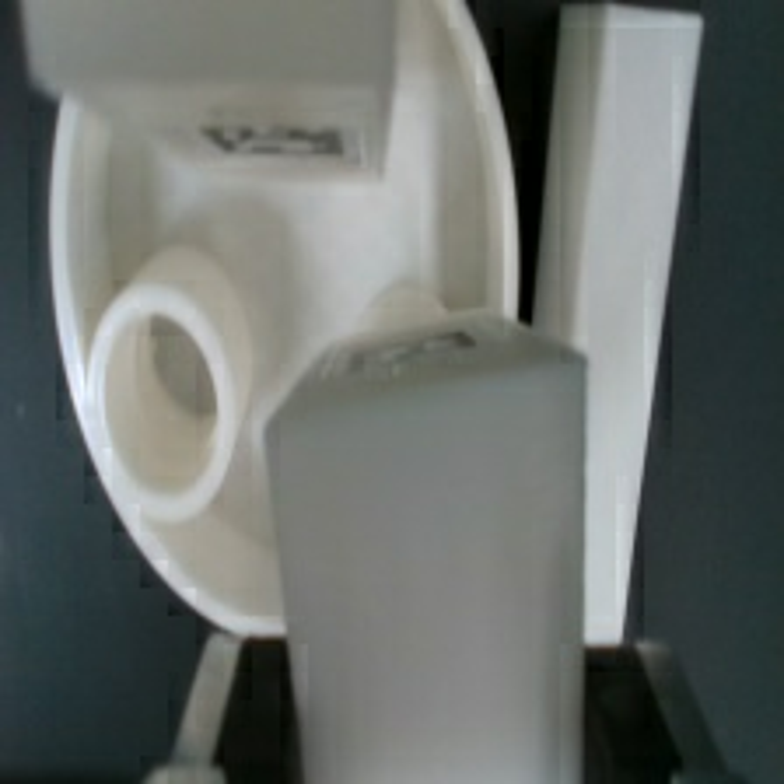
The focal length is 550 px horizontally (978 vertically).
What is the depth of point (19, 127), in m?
0.14
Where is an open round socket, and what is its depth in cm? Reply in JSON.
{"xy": [169, 379], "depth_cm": 15.2}
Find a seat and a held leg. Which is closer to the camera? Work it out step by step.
Seat: pixel (631, 211), depth ~ 12.3 cm
Held leg: pixel (439, 526), depth ~ 7.2 cm
Comparison: 7.2 < 12.3
Closer: held leg
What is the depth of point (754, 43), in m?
0.15
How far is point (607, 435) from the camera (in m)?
0.13
